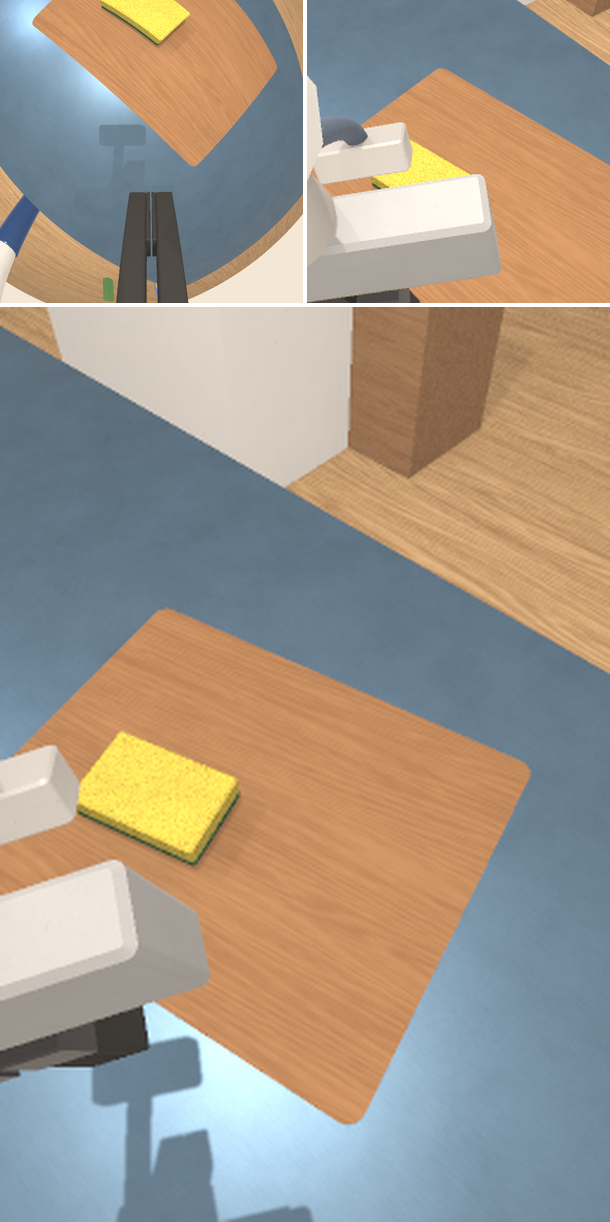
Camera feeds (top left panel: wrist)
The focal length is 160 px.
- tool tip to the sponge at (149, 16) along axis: 145 millimeters
